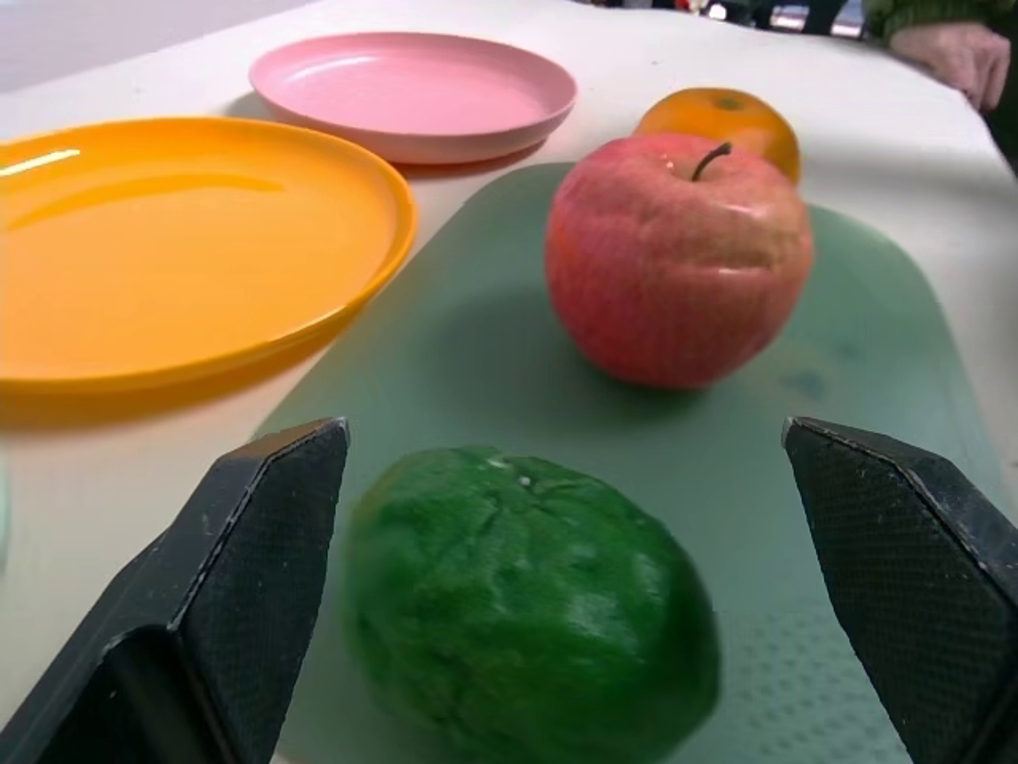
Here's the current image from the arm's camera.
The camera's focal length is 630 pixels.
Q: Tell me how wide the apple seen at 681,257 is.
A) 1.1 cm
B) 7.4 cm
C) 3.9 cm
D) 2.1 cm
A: B) 7.4 cm
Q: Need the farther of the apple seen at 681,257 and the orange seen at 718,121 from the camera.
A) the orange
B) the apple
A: A) the orange
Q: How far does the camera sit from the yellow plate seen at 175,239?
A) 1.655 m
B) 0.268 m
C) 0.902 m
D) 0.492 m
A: B) 0.268 m
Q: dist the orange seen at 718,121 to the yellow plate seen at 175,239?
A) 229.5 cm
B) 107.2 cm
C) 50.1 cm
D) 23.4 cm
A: D) 23.4 cm
